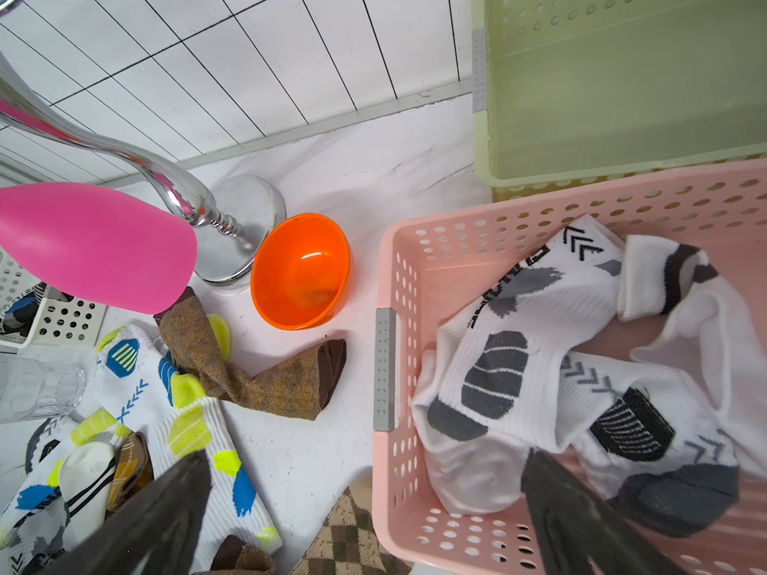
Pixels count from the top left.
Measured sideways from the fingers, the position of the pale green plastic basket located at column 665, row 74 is 26.3 cm to the right.
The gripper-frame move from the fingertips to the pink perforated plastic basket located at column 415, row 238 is 4.0 cm to the right, 0.2 cm up and 19.3 cm forward.
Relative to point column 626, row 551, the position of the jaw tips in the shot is higher.
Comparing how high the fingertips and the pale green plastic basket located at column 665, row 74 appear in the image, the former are lower.
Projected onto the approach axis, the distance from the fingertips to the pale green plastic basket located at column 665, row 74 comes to 27.1 cm.
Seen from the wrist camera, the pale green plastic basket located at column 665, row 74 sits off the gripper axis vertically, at 11.8 cm up.
